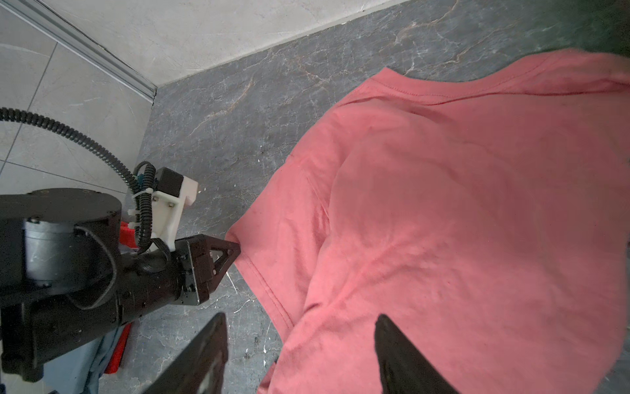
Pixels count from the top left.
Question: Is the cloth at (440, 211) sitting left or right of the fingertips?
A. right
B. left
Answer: A

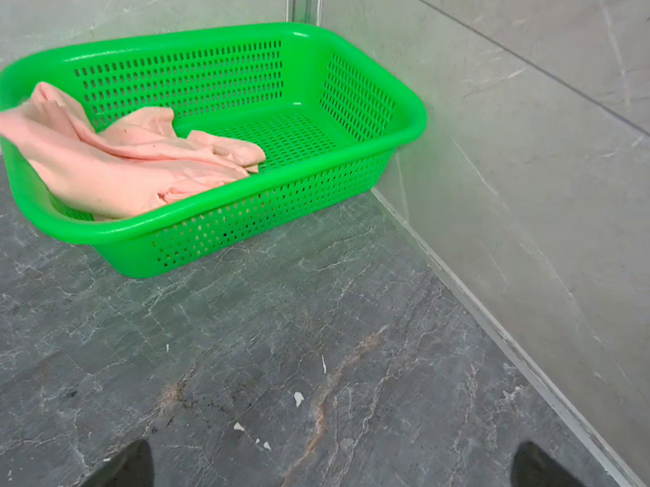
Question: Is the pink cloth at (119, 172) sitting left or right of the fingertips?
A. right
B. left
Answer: B

